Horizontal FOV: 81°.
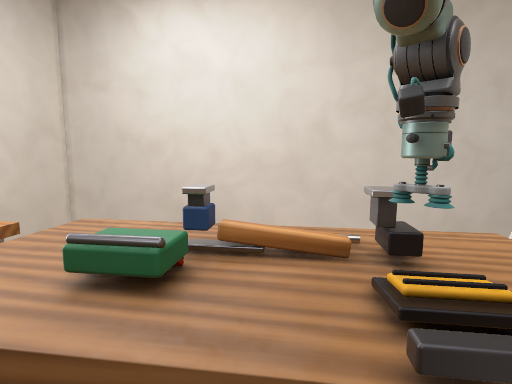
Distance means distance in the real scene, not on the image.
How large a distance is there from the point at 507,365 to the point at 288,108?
2730mm

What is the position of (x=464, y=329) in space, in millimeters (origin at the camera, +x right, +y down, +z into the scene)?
(247, 163, 357)

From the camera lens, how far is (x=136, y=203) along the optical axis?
314.7 centimetres

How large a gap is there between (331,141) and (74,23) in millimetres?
2791

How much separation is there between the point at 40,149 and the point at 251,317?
3260mm

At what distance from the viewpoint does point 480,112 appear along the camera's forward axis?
2.600 m

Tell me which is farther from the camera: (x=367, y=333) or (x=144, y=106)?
(x=144, y=106)

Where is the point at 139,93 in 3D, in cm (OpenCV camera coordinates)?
(-115.9, -98.0, 299.6)

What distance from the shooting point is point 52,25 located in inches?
116.85

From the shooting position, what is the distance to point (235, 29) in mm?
2794

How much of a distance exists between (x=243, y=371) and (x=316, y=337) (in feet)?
0.318

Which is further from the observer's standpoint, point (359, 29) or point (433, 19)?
point (359, 29)

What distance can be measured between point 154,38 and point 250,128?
127.4 cm

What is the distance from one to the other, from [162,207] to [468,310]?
9.935 ft

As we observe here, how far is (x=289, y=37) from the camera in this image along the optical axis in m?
2.738

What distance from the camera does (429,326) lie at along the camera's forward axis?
0.363 metres

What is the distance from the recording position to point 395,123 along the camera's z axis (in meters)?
2.704

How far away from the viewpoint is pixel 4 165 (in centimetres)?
251.3

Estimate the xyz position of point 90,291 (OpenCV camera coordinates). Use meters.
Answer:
(-0.248, 0.149, 0.451)

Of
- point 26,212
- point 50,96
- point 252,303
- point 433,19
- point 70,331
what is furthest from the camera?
point 50,96

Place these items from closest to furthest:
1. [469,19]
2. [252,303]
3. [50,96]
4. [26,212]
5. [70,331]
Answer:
1. [70,331]
2. [252,303]
3. [469,19]
4. [26,212]
5. [50,96]

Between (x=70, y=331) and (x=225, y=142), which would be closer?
(x=70, y=331)

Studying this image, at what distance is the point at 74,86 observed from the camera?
3.081 m
